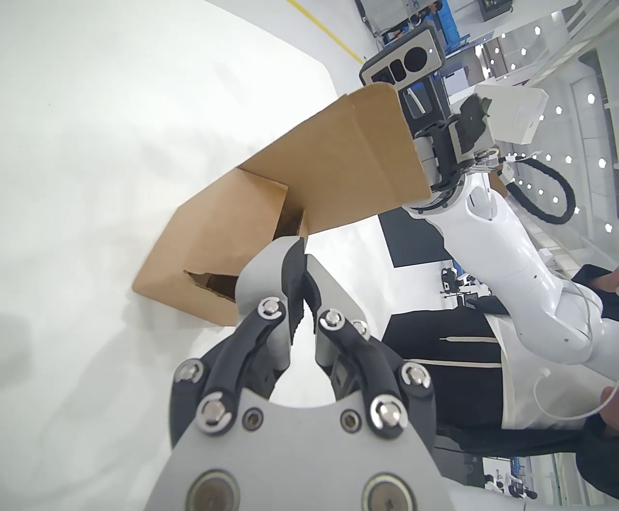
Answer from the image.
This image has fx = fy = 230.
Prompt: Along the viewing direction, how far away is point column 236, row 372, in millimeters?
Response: Close to 66 mm.

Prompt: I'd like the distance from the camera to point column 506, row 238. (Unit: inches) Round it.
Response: Roughly 12 in from the viewpoint.

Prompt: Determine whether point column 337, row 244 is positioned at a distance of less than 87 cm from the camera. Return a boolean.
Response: true

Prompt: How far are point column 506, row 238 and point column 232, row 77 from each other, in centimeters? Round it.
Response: Just about 41 cm.

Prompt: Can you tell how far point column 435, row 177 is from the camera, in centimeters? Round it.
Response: 16 cm from the camera.

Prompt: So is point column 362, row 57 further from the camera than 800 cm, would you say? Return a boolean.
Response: false

